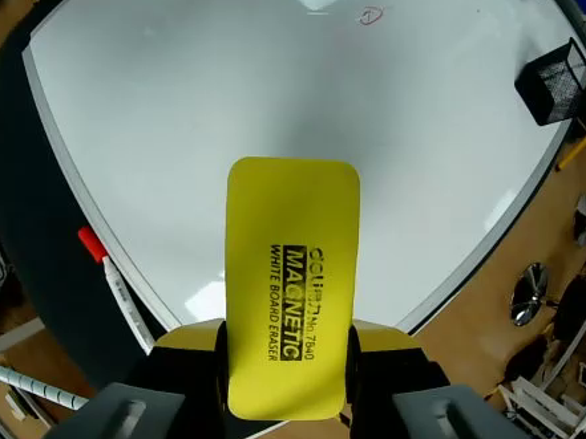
The width across the eraser @ x=290, y=283 works out to 4.3 cm.
The camera's distance to the eraser @ x=290, y=283 comes out to 8.8 cm.
